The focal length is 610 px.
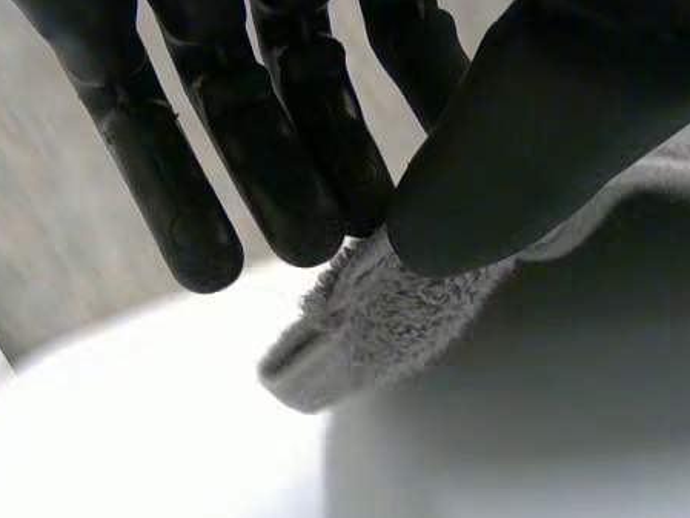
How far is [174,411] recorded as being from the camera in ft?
1.45

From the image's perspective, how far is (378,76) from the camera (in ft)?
2.17

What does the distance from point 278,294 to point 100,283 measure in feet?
0.71

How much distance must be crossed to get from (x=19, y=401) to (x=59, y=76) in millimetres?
310

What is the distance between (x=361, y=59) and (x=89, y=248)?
1.152 feet

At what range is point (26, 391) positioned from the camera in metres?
0.56

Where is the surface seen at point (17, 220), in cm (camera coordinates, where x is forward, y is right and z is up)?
(62.6, -33.1, 3.9)

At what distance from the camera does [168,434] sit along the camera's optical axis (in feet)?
1.36

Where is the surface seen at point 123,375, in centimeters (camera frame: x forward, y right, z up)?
(52.1, -18.8, -10.0)

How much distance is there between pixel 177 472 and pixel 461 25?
53.9 cm

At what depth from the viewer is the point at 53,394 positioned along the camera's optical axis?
0.53 meters

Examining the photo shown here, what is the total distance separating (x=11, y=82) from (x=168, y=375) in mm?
332

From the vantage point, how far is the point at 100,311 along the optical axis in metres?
0.66

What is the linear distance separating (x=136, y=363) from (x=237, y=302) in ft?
0.36

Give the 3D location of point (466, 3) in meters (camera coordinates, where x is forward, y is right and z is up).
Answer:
(0.658, 0.133, 0.279)

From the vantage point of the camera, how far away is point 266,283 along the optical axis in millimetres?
609

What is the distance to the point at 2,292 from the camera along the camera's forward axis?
2.101 feet

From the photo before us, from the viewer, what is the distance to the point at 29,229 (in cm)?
63.1
